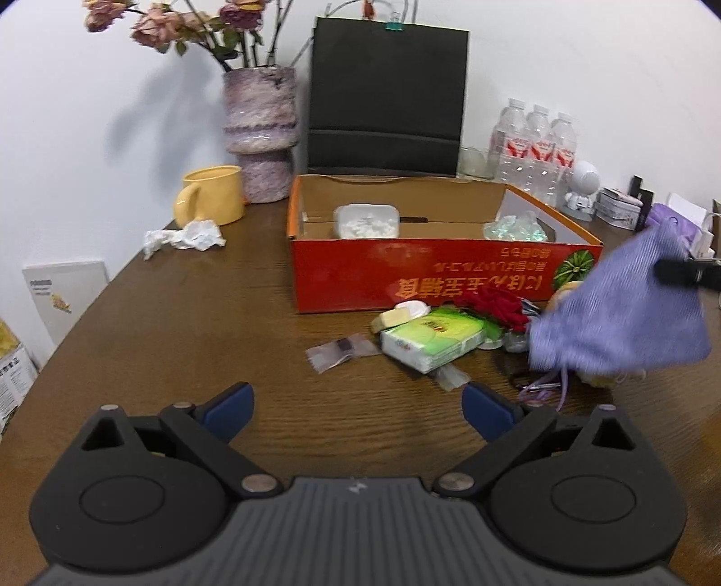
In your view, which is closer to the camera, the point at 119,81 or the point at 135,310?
the point at 135,310

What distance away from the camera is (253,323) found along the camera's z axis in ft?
0.92

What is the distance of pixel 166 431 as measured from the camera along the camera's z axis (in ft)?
0.26

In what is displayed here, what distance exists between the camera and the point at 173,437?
0.07m

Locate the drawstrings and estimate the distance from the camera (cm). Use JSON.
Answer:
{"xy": [552, 388], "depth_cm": 22.3}

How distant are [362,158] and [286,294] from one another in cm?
31.1

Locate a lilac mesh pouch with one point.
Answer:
(622, 311)

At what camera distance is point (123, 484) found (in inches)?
1.89

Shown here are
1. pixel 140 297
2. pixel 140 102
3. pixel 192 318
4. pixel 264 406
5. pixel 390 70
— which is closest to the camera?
pixel 264 406

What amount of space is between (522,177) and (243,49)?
0.58m

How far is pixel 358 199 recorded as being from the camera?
464mm

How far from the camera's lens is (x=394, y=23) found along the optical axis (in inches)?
15.77

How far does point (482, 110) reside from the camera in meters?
0.57

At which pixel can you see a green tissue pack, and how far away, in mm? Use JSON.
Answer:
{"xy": [433, 341], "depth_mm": 226}

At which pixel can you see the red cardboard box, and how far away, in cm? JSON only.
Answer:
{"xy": [406, 275], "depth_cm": 28.2}

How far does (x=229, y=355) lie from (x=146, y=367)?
7.3cm

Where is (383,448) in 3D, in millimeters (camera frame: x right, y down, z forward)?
(15, 86, 186)

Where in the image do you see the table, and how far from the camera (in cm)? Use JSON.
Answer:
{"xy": [180, 352], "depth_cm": 24.6}

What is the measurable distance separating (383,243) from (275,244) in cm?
19.9

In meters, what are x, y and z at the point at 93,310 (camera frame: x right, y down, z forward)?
(-0.291, 0.009, 0.284)

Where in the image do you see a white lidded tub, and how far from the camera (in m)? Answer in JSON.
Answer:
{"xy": [367, 221], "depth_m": 0.348}

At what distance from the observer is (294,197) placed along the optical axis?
1.113ft
